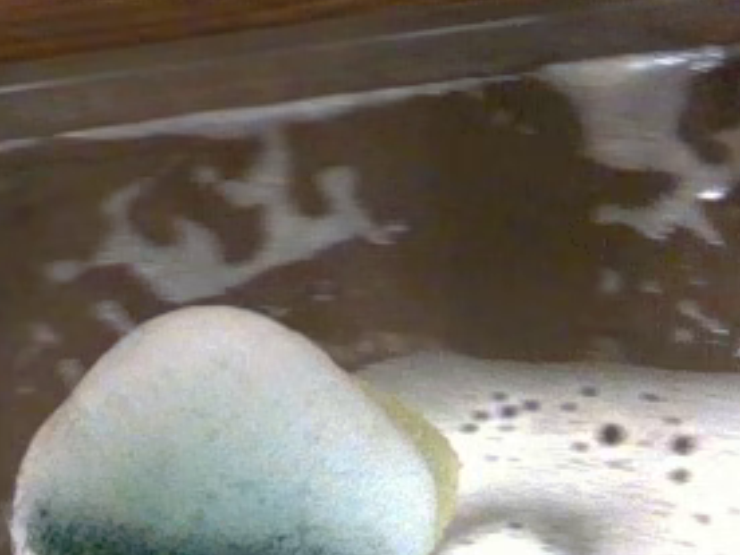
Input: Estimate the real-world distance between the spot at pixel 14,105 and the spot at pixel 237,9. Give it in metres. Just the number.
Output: 0.052
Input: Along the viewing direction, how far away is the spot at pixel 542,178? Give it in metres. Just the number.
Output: 0.202
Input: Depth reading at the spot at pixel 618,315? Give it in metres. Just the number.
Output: 0.208
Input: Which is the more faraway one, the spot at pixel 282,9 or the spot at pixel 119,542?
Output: spot at pixel 282,9
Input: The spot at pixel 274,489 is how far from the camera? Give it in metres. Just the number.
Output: 0.083
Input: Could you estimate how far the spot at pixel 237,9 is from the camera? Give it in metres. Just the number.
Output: 0.190
